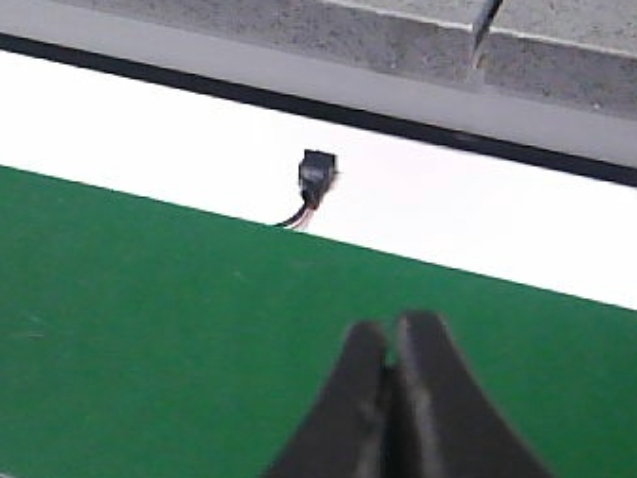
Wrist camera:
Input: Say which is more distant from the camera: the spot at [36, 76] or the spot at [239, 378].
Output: spot at [36, 76]
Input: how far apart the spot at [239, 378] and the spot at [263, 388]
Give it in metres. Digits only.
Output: 0.011
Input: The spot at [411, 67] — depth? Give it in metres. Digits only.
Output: 0.545
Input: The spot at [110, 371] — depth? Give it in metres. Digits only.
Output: 0.373
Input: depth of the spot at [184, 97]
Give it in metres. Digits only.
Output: 0.629
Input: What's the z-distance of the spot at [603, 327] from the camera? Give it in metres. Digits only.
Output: 0.383
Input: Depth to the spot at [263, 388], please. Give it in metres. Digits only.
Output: 0.365
